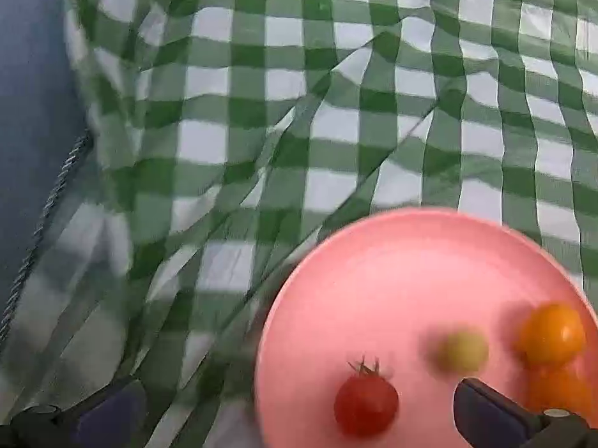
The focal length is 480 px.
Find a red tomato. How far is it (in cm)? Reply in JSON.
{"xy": [366, 403], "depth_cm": 20.7}
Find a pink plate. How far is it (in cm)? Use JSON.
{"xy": [405, 276], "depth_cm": 26.3}
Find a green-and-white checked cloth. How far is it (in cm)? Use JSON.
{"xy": [309, 37], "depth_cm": 36.1}
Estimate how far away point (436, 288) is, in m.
0.262
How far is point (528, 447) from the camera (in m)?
0.079
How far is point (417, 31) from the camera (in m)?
0.368
